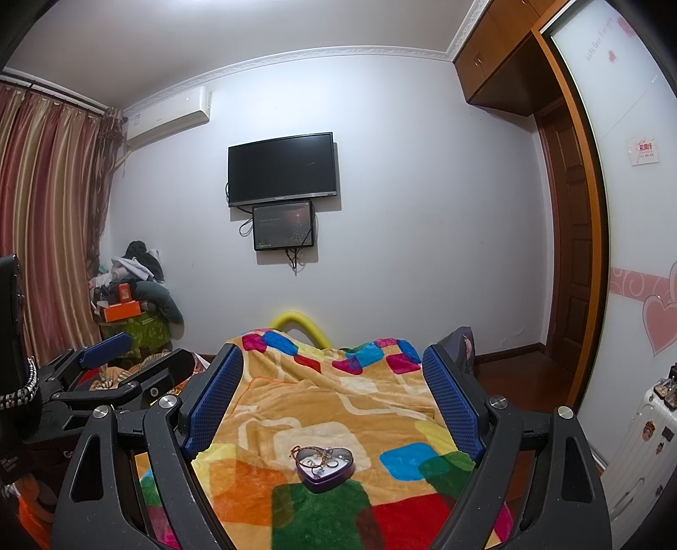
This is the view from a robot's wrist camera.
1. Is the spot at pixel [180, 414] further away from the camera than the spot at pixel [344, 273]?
No
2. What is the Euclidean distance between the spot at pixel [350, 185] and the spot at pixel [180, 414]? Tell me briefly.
Looks like 167 cm.
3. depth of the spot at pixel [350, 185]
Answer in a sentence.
The spot at pixel [350, 185] sits about 160 cm away.
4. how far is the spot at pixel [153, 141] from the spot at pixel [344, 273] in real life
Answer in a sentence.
It comes to 197 cm.
